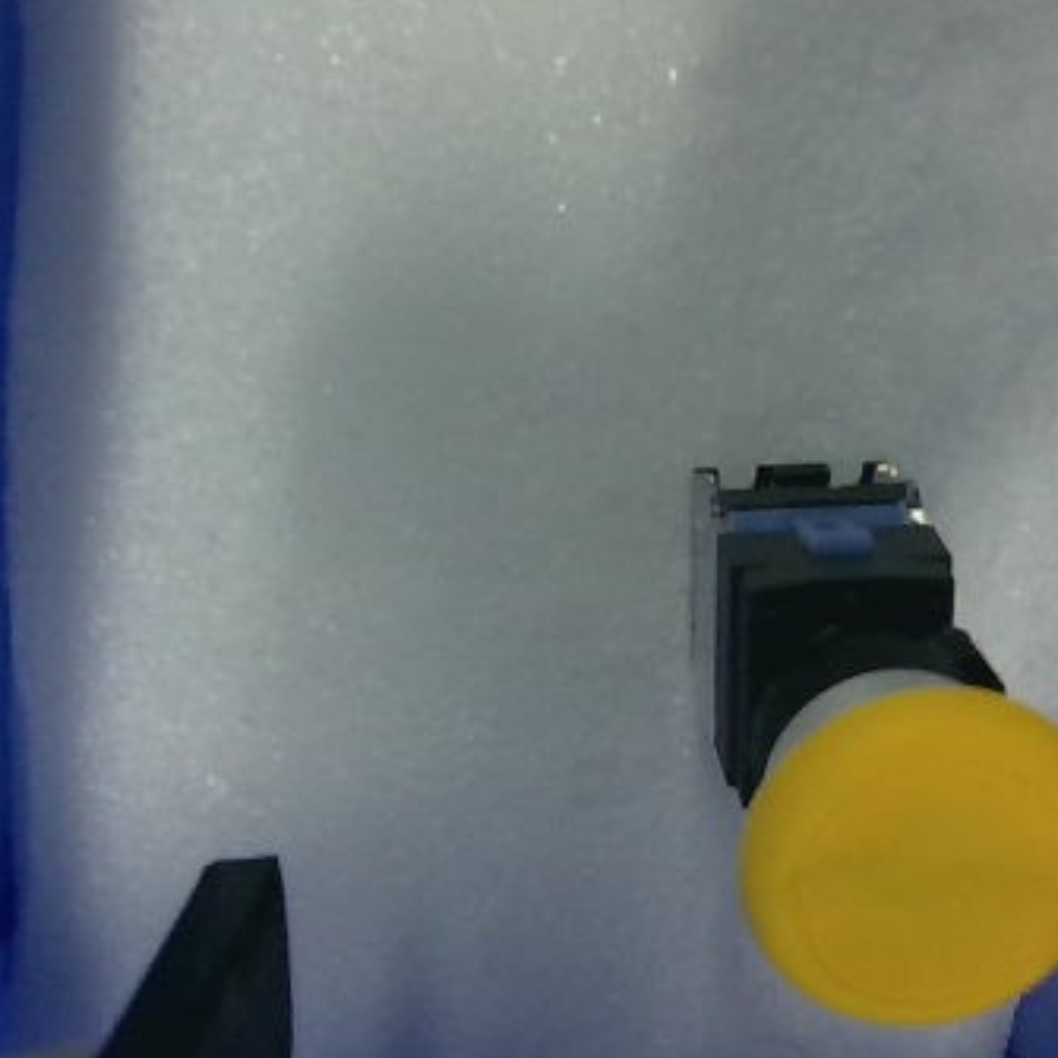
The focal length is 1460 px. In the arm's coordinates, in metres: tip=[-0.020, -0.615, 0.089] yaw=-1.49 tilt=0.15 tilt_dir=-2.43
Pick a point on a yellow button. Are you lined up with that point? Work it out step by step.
Yellow button: at (926, 847)
Where the gripper would land: (722, 887)
Gap right in the picture ≈ 0.018 m
Gap up in the picture ≈ 0.012 m
Picture right, in the arm's axes = (cos(yaw), sin(yaw)) = (cos(-1.49), sin(-1.49)) = (0.081, -0.997)
Picture up, in the arm's axes = (-sin(yaw), cos(yaw)) = (0.997, 0.081)
Move = gap right × picture right + gap up × picture up = 0.018 × (0.081, -0.997) + 0.012 × (0.997, 0.081) = (0.013, -0.017) m
Goal = tip + move = (-0.020, -0.615) + (0.013, -0.017) = (-0.007, -0.632) m
Length of the move = √(0.013² + (-0.017)²) = 0.021 m
Lined up (within 0.02 m)? 0.021 ≥ 0.02, so no
